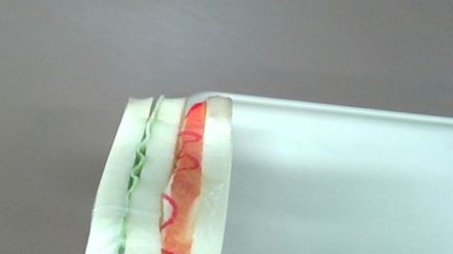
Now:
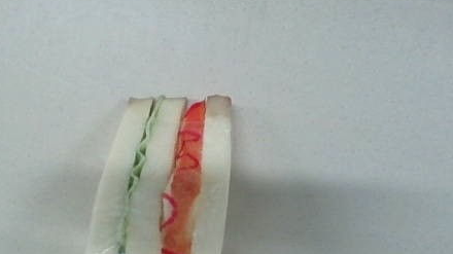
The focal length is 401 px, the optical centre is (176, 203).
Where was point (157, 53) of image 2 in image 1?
[434, 188]
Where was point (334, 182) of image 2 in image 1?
out of view
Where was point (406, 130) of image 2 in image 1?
out of view
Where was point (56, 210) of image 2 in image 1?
out of view
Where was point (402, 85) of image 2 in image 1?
out of view
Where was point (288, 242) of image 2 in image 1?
out of view
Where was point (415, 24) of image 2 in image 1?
out of view
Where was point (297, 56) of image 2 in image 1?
out of view
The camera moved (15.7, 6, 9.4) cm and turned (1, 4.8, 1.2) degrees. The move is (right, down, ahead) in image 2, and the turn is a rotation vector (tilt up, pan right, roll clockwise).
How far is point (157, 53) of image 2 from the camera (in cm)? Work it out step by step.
In image 1: (434, 188)
Lens distortion: small
Corrected for the turn = (434, 188) rotated by (-1, -4.8, -1.2) degrees = (388, 191)
Parallax in x = 388 - 157 = 231 px
Pixels from centre = 388 - 176 = 212 px
Depth = (focal length * move right - pixels from centre * move ahead) / parallax = (401 * 15.7 - 212 * 9.4) / 231 = (6295.7 - 1992.8) / 231 = 4302.9 / 231 = 18.6 cm
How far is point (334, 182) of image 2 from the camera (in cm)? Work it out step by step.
In image 1: out of view, so can't triangulate
Depth ~ 19.6 cm
